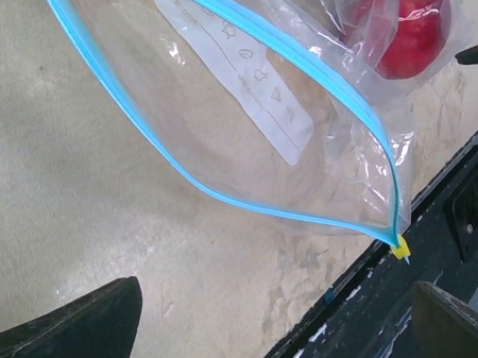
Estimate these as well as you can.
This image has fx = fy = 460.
What's the fingertip-to-target distance if the target is the red fruit (cm)? Number only. 21.3
